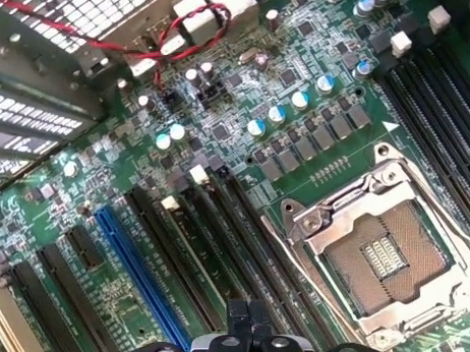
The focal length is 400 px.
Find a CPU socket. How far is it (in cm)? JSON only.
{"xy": [392, 256], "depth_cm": 20.7}
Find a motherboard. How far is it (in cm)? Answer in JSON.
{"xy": [321, 177], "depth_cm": 21.1}
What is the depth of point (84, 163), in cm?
22.8
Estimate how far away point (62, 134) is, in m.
0.213
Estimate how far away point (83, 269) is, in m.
0.230
